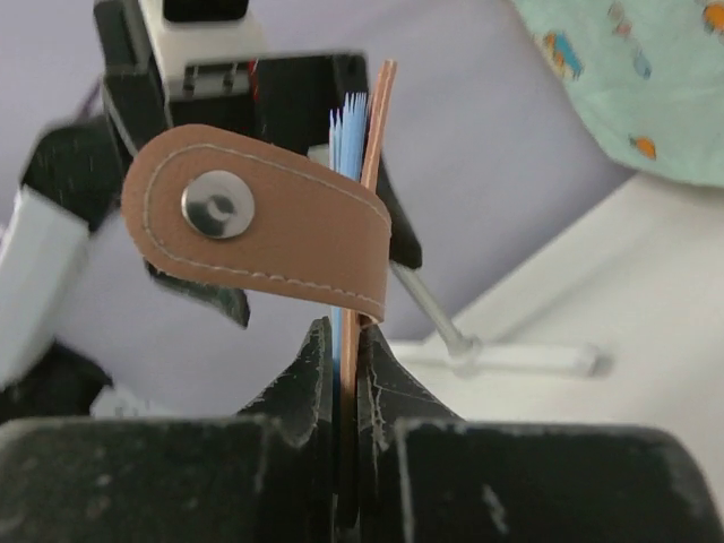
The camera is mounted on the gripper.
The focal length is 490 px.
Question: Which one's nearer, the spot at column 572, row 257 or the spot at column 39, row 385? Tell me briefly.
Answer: The spot at column 39, row 385 is nearer the lens.

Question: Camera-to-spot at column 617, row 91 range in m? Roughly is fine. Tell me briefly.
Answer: Roughly 0.58 m from the viewpoint.

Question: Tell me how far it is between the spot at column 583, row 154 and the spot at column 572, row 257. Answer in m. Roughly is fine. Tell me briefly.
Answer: It's about 0.18 m.

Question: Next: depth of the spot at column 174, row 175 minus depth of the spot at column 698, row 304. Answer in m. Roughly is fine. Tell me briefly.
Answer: Around -0.44 m, I think.

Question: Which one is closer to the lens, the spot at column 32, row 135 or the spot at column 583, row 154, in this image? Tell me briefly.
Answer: The spot at column 32, row 135 is closer.

